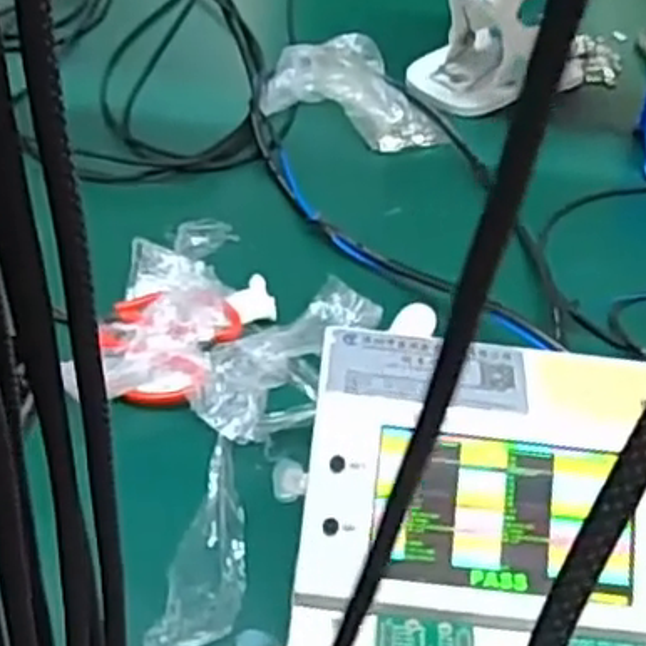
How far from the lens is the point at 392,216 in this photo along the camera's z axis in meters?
0.691

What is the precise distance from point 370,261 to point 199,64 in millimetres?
288

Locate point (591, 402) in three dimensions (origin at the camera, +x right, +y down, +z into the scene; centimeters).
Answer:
(11.8, 3.5, 43.1)

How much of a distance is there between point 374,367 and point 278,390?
0.276ft

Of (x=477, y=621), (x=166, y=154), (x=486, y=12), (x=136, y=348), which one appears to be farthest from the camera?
(x=486, y=12)

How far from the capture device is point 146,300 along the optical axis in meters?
0.567

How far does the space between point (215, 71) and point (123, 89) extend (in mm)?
80

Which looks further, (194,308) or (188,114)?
(188,114)

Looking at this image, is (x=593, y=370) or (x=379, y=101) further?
(x=379, y=101)

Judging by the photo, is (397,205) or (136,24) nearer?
(397,205)

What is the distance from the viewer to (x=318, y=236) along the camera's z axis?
63.6cm

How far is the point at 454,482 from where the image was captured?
426 millimetres

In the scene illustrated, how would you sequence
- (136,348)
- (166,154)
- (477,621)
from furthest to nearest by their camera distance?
1. (166,154)
2. (136,348)
3. (477,621)

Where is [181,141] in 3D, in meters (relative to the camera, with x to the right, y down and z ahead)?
(-0.103, -0.133, 0.723)

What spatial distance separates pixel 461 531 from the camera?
0.421 meters

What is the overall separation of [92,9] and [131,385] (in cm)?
45.2

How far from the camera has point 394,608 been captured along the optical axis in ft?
1.343

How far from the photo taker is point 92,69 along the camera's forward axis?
777 mm

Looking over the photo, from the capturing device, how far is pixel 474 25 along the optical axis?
799 millimetres

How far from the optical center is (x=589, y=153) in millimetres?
797

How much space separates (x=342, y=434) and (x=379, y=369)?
35 millimetres

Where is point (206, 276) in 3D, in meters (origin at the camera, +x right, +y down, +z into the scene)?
(-0.070, -0.028, 0.595)

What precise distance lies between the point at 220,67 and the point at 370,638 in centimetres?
53.4
